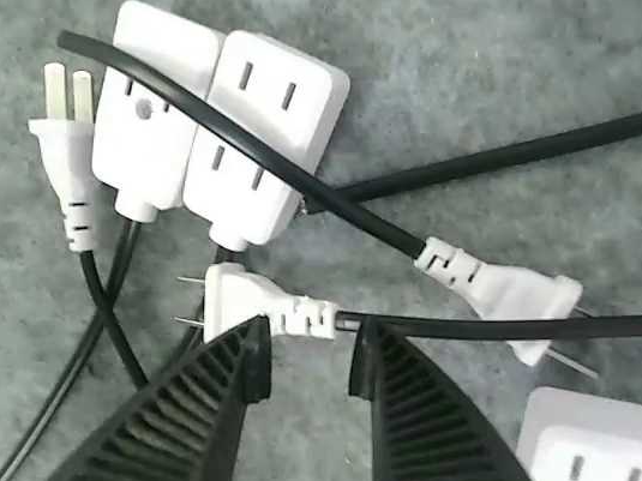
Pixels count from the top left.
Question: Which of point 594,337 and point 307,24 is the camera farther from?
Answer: point 307,24

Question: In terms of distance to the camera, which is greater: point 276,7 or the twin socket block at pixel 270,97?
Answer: point 276,7

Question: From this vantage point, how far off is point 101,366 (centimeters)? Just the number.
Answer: 21

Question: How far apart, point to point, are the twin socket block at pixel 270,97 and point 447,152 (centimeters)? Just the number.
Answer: 5

